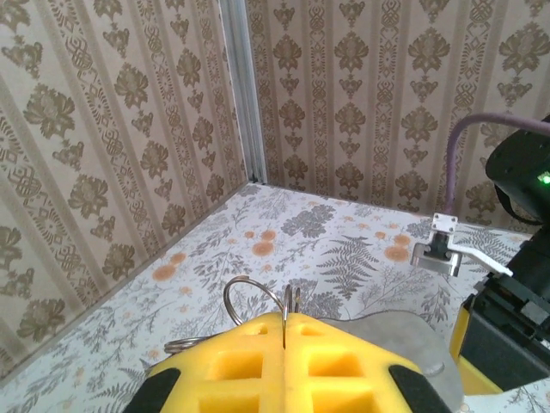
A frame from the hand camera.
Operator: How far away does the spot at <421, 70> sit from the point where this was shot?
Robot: 61 centimeters.
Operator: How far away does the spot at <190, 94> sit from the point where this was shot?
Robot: 68 centimeters.
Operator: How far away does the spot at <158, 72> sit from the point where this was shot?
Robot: 60 centimeters.
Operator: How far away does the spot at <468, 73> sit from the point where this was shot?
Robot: 57 centimeters.
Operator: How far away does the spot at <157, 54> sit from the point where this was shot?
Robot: 59 centimeters.
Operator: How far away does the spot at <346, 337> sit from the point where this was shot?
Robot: 8 centimeters.
